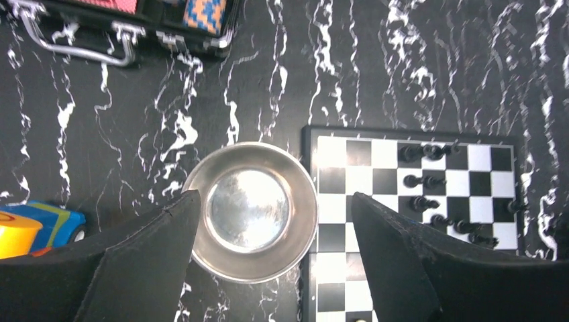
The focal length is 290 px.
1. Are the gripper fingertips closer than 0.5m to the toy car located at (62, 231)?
yes
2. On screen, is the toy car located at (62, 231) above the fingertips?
no
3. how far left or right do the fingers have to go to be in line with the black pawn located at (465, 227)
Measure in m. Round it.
0.22m right
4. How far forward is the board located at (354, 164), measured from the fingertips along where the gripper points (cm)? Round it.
13cm
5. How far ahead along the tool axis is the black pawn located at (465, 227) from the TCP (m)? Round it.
0.08m
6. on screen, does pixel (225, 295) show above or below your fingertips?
below
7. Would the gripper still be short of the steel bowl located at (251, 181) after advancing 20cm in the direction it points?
no
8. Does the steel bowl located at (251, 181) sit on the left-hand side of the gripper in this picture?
yes
